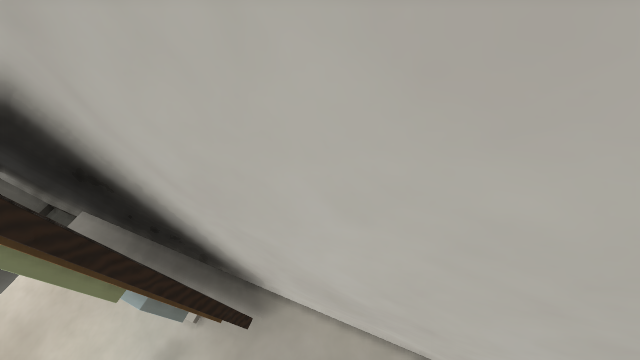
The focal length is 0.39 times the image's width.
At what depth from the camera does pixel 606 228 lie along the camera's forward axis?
17.4 centimetres

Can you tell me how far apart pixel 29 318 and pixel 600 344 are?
245.9cm

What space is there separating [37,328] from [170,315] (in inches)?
44.19

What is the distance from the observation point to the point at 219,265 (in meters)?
1.306

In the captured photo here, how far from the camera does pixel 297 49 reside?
0.515ft

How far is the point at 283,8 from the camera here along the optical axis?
0.140 meters

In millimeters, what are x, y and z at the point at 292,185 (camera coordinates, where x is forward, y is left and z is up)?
(302, 31, -6)

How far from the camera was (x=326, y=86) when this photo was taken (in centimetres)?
17.1

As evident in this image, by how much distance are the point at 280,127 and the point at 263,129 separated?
2.1 cm

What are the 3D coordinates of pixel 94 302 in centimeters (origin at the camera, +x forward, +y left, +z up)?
(151.6, 129.6, -70.4)

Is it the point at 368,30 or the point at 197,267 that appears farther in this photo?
the point at 197,267

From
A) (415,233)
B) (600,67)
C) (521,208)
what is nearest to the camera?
(600,67)

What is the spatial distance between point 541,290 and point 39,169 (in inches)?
61.74

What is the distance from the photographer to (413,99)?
0.154 m

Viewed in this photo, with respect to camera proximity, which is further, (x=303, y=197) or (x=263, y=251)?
(x=263, y=251)

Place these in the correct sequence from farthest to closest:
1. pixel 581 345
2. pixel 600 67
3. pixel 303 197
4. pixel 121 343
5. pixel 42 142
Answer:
pixel 121 343 → pixel 42 142 → pixel 581 345 → pixel 303 197 → pixel 600 67

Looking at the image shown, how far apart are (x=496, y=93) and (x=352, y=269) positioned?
1.311ft

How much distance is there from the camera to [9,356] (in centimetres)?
142.7

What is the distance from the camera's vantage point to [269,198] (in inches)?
14.16

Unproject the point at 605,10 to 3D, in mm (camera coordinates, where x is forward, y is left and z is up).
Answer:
(95, -103, 61)

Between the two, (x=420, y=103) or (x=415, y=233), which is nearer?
(x=420, y=103)

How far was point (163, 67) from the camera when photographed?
22.1 cm

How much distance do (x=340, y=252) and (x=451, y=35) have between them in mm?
357
